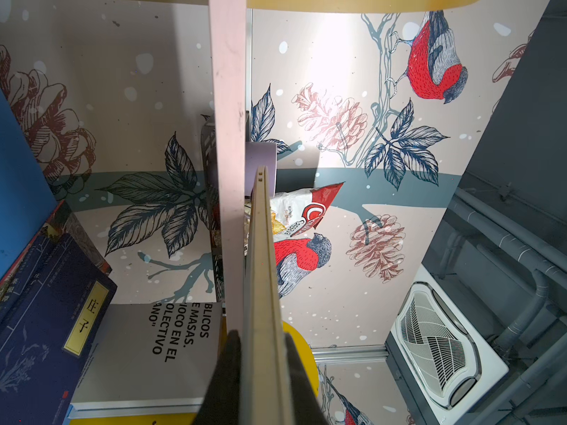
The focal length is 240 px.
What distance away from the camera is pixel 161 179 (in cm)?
52.7

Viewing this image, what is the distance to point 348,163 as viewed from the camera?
560 mm

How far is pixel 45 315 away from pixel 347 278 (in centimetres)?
68.4

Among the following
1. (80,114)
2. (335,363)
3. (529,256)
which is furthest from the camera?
(529,256)

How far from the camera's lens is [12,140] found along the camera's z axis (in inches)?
9.57

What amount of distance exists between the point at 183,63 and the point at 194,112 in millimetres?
81

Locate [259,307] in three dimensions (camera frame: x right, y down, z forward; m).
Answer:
(-0.009, 0.031, 0.083)

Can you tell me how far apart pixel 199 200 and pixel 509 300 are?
222.0 centimetres

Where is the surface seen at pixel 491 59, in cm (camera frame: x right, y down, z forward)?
(38.6, -26.9, 48.1)

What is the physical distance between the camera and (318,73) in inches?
17.89

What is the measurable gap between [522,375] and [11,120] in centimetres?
235.2

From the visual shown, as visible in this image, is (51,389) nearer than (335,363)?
Yes

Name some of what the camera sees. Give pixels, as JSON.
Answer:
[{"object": "laptop", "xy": [262, 275]}]

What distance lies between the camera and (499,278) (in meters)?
1.867

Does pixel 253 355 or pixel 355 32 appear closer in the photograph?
pixel 253 355

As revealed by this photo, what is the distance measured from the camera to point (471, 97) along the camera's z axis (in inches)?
20.24

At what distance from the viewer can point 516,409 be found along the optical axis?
169.1 cm

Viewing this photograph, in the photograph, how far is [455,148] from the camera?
569 millimetres
